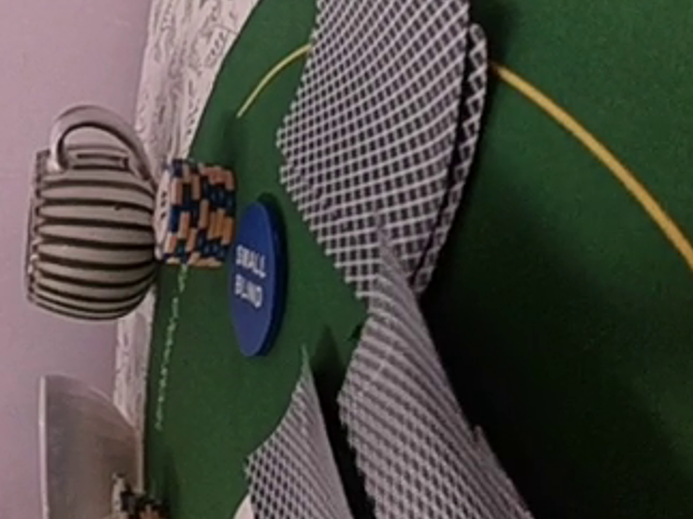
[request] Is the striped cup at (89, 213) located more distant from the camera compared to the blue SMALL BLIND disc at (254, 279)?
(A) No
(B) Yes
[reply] B
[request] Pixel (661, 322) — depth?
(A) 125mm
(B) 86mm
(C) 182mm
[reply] B
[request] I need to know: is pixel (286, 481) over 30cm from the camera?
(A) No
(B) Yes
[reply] A
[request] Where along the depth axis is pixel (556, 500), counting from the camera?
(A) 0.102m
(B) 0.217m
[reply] A
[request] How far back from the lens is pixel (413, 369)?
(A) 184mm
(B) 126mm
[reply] B
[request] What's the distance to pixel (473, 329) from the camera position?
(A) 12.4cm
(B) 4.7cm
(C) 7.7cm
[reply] A
